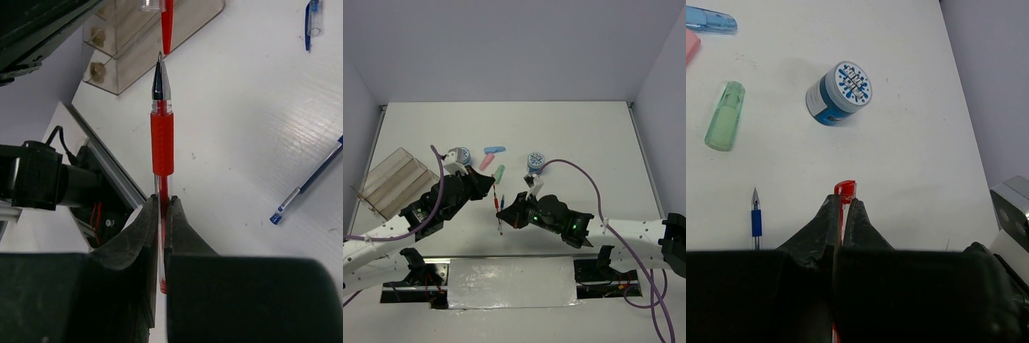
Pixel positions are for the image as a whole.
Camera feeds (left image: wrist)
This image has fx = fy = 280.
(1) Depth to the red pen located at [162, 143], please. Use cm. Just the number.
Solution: 12.3
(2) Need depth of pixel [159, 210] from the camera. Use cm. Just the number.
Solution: 13.0
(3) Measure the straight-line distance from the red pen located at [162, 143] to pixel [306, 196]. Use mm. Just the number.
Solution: 160
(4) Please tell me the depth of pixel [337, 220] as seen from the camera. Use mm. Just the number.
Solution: 209
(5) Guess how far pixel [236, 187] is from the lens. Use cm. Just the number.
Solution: 27.8
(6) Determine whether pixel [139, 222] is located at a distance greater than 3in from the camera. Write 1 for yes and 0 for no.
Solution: 1
